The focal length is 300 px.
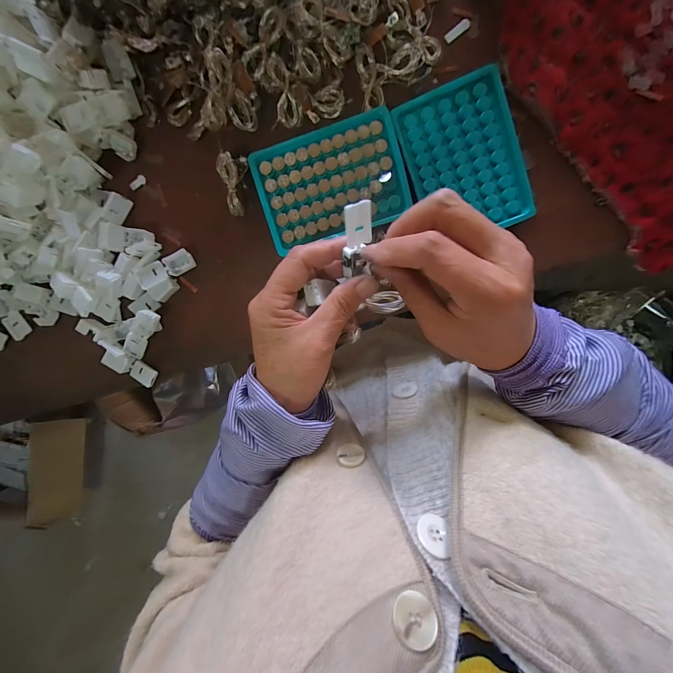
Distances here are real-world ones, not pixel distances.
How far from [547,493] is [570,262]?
0.729 feet

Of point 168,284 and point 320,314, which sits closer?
point 320,314

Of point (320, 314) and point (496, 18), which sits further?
point (496, 18)

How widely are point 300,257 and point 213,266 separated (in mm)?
149

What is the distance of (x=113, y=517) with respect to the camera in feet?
4.504

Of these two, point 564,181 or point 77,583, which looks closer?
point 564,181

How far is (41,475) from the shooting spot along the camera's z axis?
106.1 cm

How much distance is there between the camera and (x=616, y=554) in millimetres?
151

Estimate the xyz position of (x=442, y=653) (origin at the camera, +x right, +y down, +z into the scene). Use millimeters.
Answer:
(53, 158, 151)

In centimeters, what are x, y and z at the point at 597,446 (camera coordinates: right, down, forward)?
(18.8, 7.9, 21.9)

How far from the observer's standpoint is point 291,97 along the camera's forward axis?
0.275m

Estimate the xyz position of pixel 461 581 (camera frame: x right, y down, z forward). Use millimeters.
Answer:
(67, 131, 162)

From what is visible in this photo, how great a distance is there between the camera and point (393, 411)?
0.942 ft

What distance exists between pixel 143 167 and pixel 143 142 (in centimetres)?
2.3

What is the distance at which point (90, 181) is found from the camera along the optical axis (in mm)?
294

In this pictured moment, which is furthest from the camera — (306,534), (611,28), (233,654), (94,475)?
(94,475)

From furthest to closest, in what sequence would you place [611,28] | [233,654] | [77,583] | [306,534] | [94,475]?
[77,583]
[94,475]
[611,28]
[306,534]
[233,654]

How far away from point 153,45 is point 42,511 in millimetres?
1559

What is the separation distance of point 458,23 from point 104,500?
71.18 inches

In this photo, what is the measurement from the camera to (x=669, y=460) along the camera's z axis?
0.233 metres

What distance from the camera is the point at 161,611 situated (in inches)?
9.92

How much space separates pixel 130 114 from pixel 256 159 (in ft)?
0.419

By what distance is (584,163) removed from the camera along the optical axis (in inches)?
10.86
